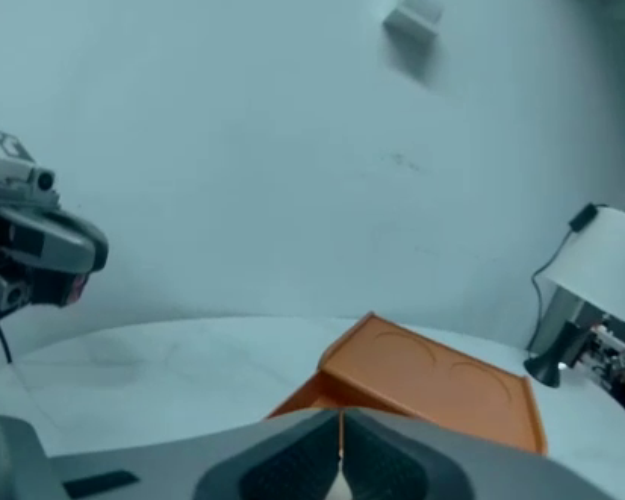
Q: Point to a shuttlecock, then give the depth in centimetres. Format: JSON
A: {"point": null, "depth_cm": null}
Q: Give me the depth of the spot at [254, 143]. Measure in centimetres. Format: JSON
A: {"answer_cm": 33.4}
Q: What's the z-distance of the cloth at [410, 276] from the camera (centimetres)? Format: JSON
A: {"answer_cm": null}
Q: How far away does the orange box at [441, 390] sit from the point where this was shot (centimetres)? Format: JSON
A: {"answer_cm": 18.5}
